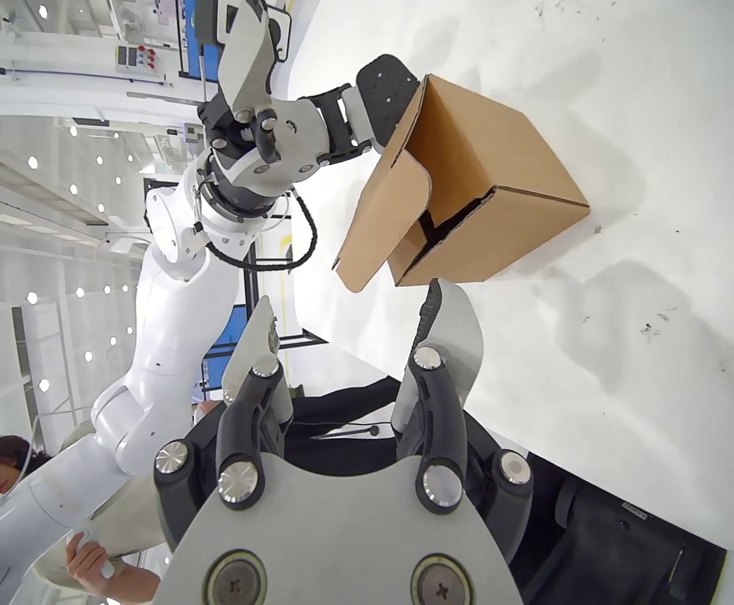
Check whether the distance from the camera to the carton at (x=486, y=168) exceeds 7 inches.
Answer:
No.
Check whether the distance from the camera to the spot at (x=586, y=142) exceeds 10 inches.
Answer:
No.
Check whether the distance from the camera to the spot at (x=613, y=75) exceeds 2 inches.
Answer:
Yes.
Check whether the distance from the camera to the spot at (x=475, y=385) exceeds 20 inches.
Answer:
No.
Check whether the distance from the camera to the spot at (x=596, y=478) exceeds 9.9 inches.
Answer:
No.
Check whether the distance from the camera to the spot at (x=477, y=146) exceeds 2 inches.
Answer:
Yes.
